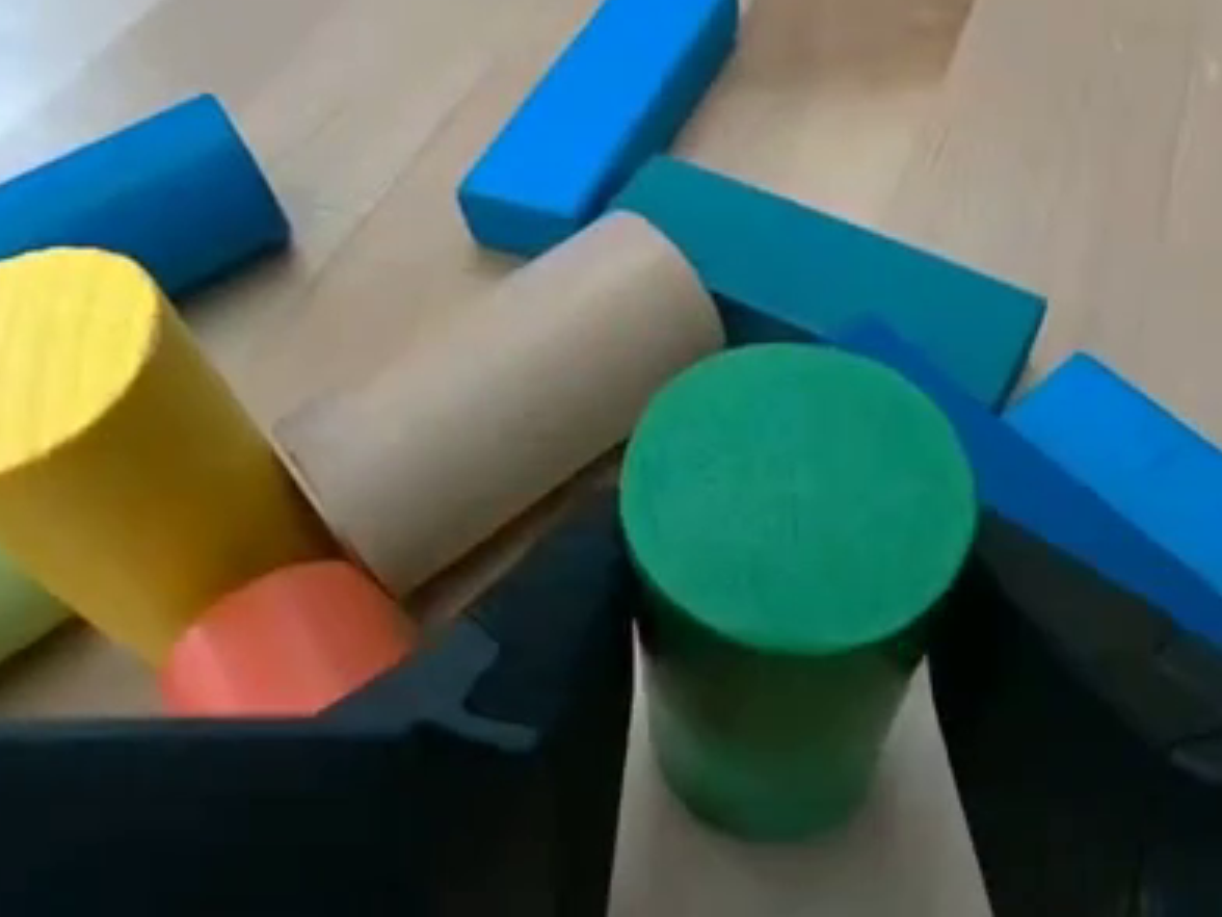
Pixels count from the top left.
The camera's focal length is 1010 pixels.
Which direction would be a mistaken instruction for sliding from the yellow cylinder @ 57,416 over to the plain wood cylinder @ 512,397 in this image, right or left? Left.
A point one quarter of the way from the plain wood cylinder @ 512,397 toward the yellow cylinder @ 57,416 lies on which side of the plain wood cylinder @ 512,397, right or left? Left.
